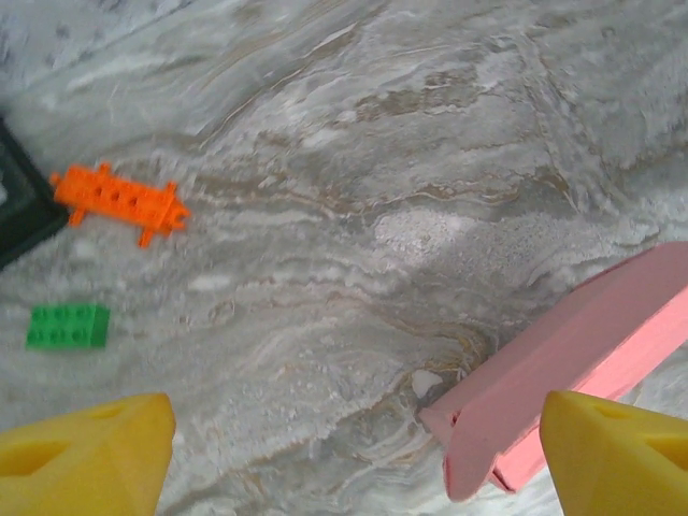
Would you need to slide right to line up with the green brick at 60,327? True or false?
False.
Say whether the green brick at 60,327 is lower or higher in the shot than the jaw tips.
The green brick at 60,327 is higher in the shot.
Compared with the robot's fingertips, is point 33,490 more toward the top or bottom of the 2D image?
Point 33,490 is closer to the bottom edge than the robot's fingertips.
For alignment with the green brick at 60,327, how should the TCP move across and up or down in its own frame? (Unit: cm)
It's 21.2cm to the left and 10.4cm down in the gripper's frame.
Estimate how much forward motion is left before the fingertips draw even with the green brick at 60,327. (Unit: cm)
Close to 18.0cm.
